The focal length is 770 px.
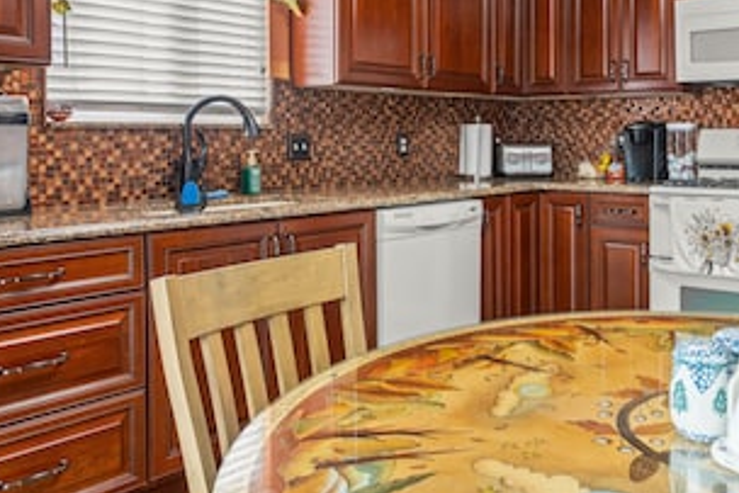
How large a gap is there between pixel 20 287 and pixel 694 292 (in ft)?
8.54

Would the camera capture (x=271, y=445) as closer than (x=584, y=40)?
Yes

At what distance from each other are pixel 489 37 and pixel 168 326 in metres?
3.20

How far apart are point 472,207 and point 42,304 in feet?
5.95

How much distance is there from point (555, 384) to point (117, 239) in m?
1.61

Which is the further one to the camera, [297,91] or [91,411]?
[297,91]

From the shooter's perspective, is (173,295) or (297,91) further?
(297,91)

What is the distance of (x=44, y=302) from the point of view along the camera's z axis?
2.33 m

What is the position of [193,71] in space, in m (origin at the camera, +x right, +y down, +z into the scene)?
(-0.70, -0.73, 3.27)

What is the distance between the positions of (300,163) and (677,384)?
2.83 metres

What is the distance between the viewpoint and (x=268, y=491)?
899mm

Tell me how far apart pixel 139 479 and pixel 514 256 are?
195 cm

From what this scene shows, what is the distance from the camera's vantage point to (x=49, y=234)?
227cm

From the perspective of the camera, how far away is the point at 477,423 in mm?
1047

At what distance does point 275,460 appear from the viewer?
0.98m

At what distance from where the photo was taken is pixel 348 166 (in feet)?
12.6

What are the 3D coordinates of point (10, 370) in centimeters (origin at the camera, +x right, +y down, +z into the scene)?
(-92, 31, 230)

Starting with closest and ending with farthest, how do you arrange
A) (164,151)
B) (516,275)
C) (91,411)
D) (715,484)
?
(715,484), (91,411), (164,151), (516,275)

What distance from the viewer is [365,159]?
3.93 meters

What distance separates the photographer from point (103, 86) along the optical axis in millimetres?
3015

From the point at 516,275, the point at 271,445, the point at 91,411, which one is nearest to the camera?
the point at 271,445

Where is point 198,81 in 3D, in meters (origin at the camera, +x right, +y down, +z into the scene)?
(-0.68, -0.69, 3.29)

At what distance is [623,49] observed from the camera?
12.5ft
